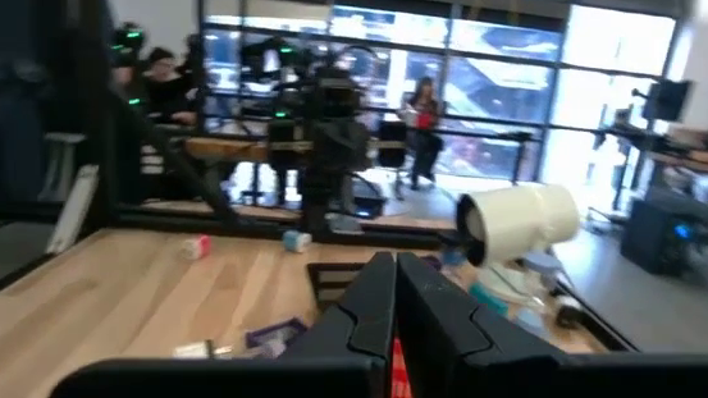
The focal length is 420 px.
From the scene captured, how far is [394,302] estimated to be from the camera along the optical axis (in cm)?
8.4

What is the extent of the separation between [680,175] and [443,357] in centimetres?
396.5

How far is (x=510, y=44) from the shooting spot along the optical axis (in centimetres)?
392.0

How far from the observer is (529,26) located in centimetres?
389.1

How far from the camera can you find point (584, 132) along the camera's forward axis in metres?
4.052

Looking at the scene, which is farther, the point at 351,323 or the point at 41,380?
the point at 41,380

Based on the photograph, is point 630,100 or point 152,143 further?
point 630,100

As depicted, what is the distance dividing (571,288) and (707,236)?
10.611 ft

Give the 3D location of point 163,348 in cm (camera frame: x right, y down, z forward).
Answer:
(-19.1, 15.0, 41.9)

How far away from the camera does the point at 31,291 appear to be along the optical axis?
1.640 feet

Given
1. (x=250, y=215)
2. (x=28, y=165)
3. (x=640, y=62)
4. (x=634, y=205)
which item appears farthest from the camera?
(x=640, y=62)

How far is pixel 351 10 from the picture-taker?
3.814 metres

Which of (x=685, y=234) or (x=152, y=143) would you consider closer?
(x=152, y=143)

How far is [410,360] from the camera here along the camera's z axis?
87 mm

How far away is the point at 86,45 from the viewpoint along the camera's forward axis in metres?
0.639

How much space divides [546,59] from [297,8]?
238.0 cm

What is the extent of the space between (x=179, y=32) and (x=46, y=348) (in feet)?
10.852

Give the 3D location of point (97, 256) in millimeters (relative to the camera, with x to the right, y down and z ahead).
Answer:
(-372, 84, 610)

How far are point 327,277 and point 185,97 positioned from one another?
155.2 cm

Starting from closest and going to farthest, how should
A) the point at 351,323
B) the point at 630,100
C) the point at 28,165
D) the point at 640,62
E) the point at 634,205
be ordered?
1. the point at 351,323
2. the point at 28,165
3. the point at 634,205
4. the point at 630,100
5. the point at 640,62

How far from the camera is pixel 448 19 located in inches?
152.02

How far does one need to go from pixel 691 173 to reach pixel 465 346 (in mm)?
3933

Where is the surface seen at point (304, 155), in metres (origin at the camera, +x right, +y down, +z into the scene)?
(-0.064, -0.056, 0.541)
